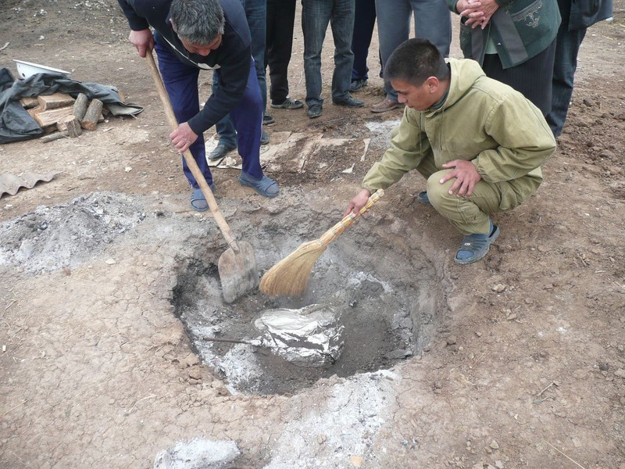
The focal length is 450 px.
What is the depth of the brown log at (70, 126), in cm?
504.3
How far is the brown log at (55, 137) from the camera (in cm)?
499.6
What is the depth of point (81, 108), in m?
5.289
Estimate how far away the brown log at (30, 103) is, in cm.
534.8
